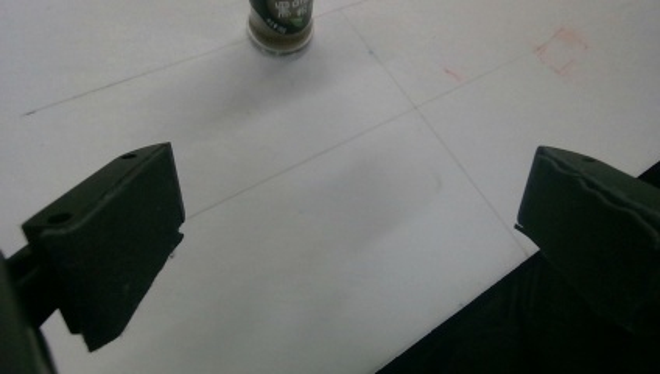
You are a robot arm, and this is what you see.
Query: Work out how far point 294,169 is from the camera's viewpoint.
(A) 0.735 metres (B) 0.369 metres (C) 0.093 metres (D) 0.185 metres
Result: D
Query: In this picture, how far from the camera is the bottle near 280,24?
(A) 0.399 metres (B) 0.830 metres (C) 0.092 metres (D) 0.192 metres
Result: D
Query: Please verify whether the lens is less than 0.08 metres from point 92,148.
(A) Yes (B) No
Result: B
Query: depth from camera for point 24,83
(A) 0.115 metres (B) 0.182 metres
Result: B
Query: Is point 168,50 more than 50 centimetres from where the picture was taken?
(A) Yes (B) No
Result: B
